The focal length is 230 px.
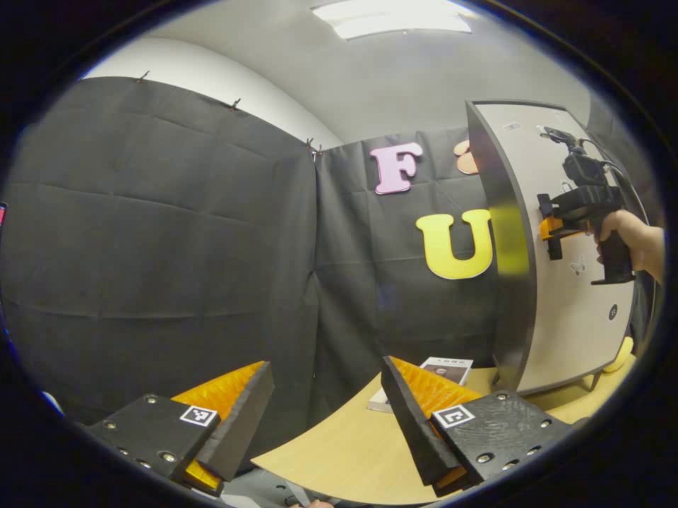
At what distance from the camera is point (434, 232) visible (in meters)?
1.00

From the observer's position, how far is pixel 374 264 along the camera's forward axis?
43.50 inches

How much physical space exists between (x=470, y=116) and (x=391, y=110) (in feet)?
7.57

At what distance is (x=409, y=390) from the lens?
0.10m

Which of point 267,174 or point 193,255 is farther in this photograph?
point 267,174

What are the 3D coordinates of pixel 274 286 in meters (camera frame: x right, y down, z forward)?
(-0.278, 0.162, 0.936)

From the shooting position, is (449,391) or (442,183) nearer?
(449,391)

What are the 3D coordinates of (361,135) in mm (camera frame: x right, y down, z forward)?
(348, -1950, 2830)

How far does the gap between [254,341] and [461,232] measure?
105.6cm

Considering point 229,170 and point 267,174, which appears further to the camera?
point 267,174

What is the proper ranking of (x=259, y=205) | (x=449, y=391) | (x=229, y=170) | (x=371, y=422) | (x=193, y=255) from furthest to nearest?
1. (x=259, y=205)
2. (x=229, y=170)
3. (x=193, y=255)
4. (x=371, y=422)
5. (x=449, y=391)

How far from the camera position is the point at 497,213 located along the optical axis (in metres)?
0.59

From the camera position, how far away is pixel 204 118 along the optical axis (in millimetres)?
680

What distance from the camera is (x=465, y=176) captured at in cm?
98.7

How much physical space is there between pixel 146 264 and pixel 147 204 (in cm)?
21.2

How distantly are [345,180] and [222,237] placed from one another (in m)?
0.84

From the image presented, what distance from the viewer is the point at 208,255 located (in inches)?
27.21

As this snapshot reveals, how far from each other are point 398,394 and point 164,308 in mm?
705

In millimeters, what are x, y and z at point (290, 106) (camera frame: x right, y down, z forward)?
(-480, -1777, 1864)

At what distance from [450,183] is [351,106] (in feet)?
6.70

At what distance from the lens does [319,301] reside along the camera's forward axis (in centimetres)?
115.6

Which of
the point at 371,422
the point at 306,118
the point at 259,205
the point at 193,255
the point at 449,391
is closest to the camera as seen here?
the point at 449,391

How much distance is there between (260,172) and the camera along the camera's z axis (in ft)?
3.20
